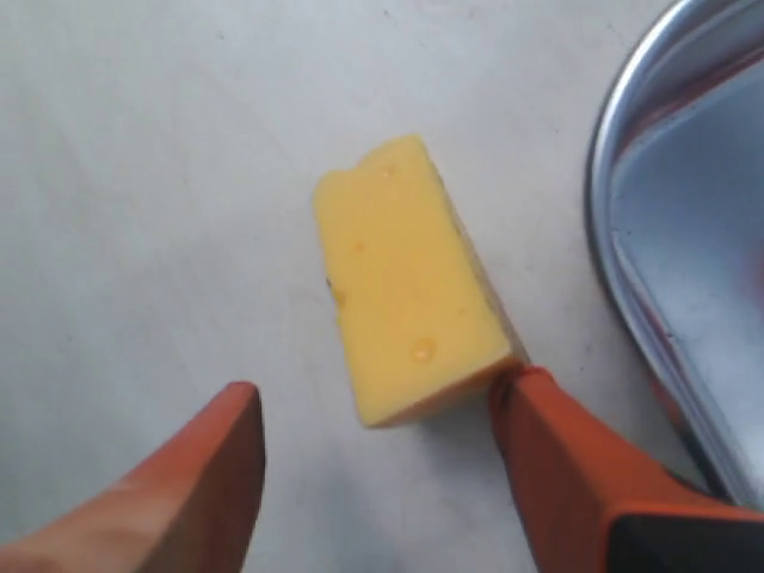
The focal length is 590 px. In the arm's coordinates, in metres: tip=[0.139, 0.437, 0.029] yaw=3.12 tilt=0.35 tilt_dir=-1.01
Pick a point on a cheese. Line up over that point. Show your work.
Cheese: pixel (427, 337)
Going straight down, the gripper lands at: (387, 426)
Gap right in the image: about 0.009 m
Gap up in the image: about 0.020 m
Image right, in the arm's axes = (cos(yaw), sin(yaw)) = (cos(3.12), sin(3.12)) = (-1.000, 0.022)
Image up, in the arm's axes = (-sin(yaw), cos(yaw)) = (-0.022, -1.000)
Move = gap right * image right + gap up * image up = 0.009 * (-1.000, 0.022) + 0.020 * (-0.022, -1.000) = (-0.009, -0.020) m
New position = tip + move = (0.139, 0.437) + (-0.009, -0.020) = (0.130, 0.417) m
Distance to move = sqrt((-0.009)^2 + (-0.020)^2) = 0.022 m
Lined up already (within 0.02 m)? 0.022 >= 0.02, so no
